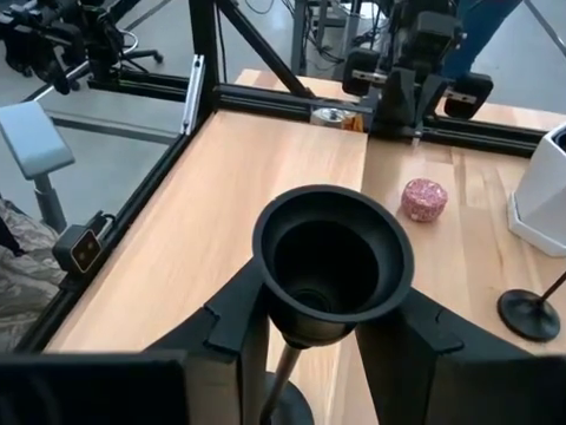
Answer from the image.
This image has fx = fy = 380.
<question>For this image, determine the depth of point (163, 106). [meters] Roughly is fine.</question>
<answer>2.34 meters</answer>
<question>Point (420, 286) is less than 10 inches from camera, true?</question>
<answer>no</answer>
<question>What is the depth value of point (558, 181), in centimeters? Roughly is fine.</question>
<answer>48 centimeters</answer>
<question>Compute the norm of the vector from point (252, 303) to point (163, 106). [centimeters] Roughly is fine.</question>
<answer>247 centimeters</answer>
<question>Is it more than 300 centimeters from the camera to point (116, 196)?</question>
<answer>no</answer>
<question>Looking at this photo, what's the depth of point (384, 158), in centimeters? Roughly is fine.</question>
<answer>68 centimeters</answer>
